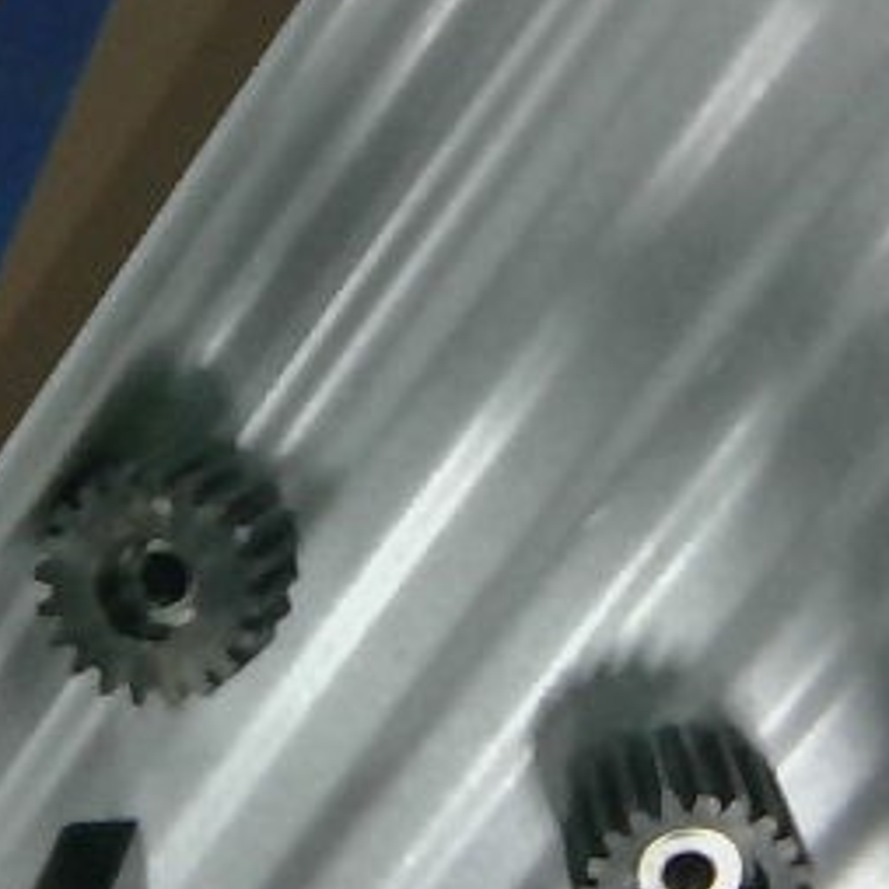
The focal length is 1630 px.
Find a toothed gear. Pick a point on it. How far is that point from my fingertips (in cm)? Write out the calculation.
Where the fingertips would meet: at (553, 877), depth: about 16.0 cm
Toothed gear: at (166, 561), depth: about 14.3 cm
Forward = object depth - fingertip depth = 14.3 - 16.0 = -1.7 cm
Right of the fingertips: about -3.5 cm
Down from the fingertips: about -3.4 cm
Straight-line distance = sqrt(forward^2 + right^2 + down^2) = sqrt((-1.7)^2 + (-3.5)^2 + (-3.4)^2) = 5.2 cm
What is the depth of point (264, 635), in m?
0.14
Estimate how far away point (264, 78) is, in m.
0.13
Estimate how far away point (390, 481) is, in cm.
15.0
